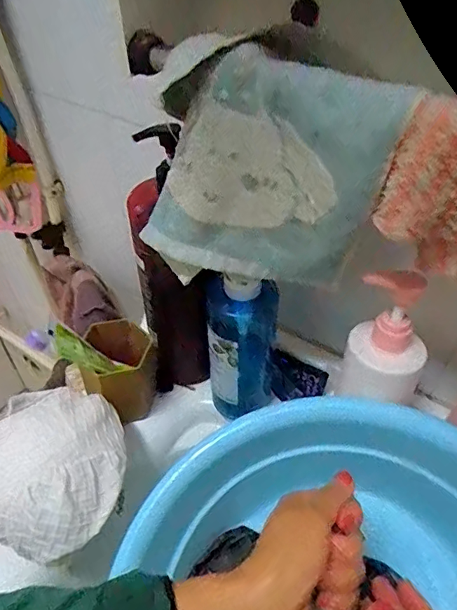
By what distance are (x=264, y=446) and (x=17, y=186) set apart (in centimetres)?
52.0

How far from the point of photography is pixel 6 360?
1.331 m

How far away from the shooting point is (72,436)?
43.4cm

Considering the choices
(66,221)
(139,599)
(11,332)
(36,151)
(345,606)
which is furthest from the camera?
(11,332)

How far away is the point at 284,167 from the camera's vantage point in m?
0.330

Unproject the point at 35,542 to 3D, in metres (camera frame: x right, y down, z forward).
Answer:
(-0.160, 0.196, 0.392)

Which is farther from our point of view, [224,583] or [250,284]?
[250,284]

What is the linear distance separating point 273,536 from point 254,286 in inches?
8.24

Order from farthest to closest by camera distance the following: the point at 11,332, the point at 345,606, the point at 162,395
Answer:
1. the point at 11,332
2. the point at 162,395
3. the point at 345,606

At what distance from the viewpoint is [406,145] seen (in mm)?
279

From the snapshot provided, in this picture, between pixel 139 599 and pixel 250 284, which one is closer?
pixel 139 599

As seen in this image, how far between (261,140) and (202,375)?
332 millimetres

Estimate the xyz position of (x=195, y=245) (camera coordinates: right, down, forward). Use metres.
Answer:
(-0.027, -0.049, 0.388)

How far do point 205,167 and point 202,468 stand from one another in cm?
25.7

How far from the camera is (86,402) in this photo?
18.45 inches

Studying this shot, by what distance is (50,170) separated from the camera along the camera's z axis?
2.220 ft

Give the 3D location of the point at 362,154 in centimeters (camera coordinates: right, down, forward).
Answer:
(8.3, -9.4, 29.6)

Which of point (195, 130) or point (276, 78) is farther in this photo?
point (195, 130)

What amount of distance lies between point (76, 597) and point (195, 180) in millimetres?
286

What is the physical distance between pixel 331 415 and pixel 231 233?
0.185 metres

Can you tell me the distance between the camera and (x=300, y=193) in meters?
0.334

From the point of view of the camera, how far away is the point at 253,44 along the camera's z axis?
0.310 meters

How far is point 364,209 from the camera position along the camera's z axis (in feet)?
1.044
